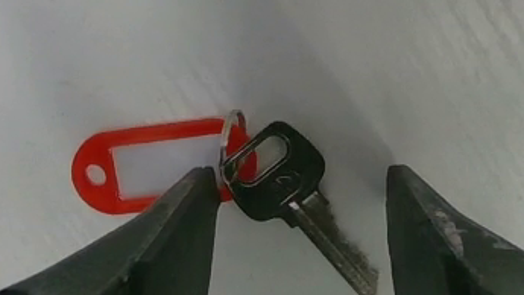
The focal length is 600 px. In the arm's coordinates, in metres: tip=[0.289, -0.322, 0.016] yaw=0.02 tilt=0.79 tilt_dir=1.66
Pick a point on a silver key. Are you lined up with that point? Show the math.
Silver key: at (284, 190)
Where the gripper would land if it went straight down: (298, 178)
Error right in the picture ≈ -0.003 m
Error up in the picture ≈ -0.003 m
Picture right, in the arm's axes = (cos(yaw), sin(yaw)) = (cos(0.02), sin(0.02)) = (1.000, 0.020)
Picture up, in the arm's axes = (-sin(yaw), cos(yaw)) = (-0.020, 1.000)
Move = error right × picture right + error up × picture up = -0.003 × (1.000, 0.020) + (-0.003) × (-0.020, 1.000) = (-0.003, -0.003) m
Target = tip + move = (0.289, -0.322) + (-0.003, -0.003) = (0.286, -0.325) m
Length of the move = √((-0.003)² + (-0.003)²) = 0.004 m
Lined up (within 0.02 m)? 0.004 < 0.02, so yes
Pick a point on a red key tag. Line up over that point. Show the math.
Red key tag: at (145, 149)
Where the gripper would land if it went straight down: (298, 178)
Error right in the picture ≈ -0.039 m
Error up in the picture ≈ 0.007 m
Picture right, in the arm's axes = (cos(yaw), sin(yaw)) = (cos(0.02), sin(0.02)) = (1.000, 0.020)
Picture up, in the arm's axes = (-sin(yaw), cos(yaw)) = (-0.020, 1.000)
Move = error right × picture right + error up × picture up = -0.039 × (1.000, 0.020) + 0.007 × (-0.020, 1.000) = (-0.039, 0.006) m
Target = tip + move = (0.289, -0.322) + (-0.039, 0.006) = (0.250, -0.316) m
Length of the move = √((-0.039)² + 0.006²) = 0.039 m
Lined up before the move (within 0.02 m)? 0.039 ≥ 0.02, so no
